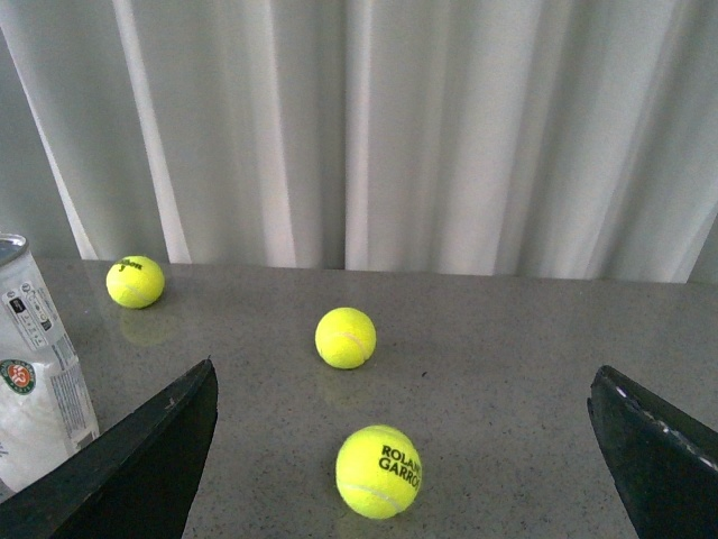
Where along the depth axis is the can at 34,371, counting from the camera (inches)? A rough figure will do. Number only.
12
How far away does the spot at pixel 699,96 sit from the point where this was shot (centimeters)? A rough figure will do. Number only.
58
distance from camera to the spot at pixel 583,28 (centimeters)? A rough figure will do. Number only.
55
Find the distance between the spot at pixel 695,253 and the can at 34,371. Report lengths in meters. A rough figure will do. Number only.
0.83
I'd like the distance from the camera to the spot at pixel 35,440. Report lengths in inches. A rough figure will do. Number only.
13
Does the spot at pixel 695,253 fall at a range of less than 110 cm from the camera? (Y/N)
Y
